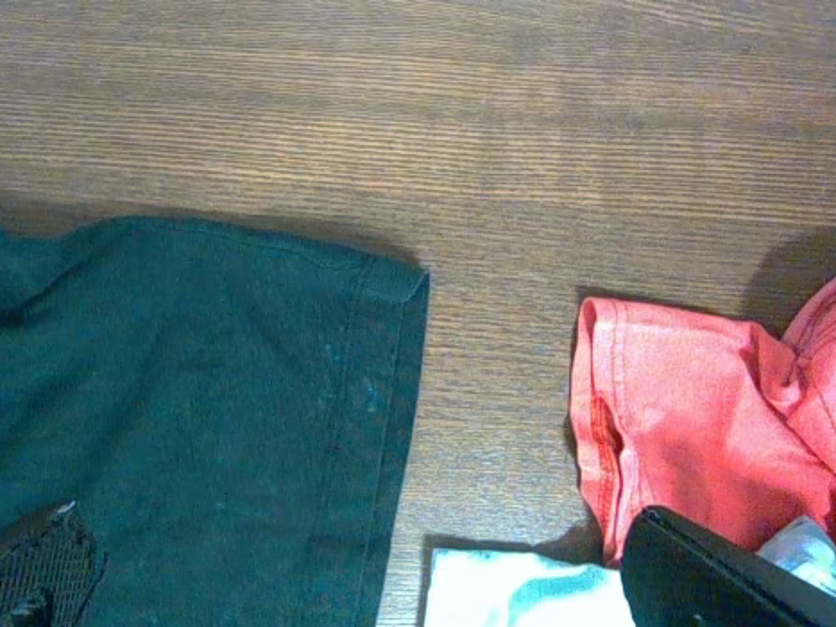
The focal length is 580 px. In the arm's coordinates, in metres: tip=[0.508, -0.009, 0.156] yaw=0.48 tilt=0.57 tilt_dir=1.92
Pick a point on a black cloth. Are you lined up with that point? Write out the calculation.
Black cloth: at (149, 368)
Going straight down, the gripper lands at: (327, 452)
Error right in the image ≈ -0.076 m
Error up in the image ≈ 0.035 m
Image right, in the arm's axes = (cos(yaw), sin(yaw)) = (cos(0.48), sin(0.48)) = (0.887, 0.462)
Image up, in the arm's axes = (-sin(yaw), cos(yaw)) = (-0.462, 0.887)
Move = error right * image right + error up * image up = -0.076 * (0.887, 0.462) + 0.035 * (-0.462, 0.887) = (-0.084, -0.004) m
Target = tip + move = (0.508, -0.009) + (-0.084, -0.004) = (0.424, -0.013) m
Length of the move = sqrt((-0.084)^2 + (-0.004)^2) = 0.084 m
Lined up (within 0.02 m)? 0.084 >= 0.02, so no
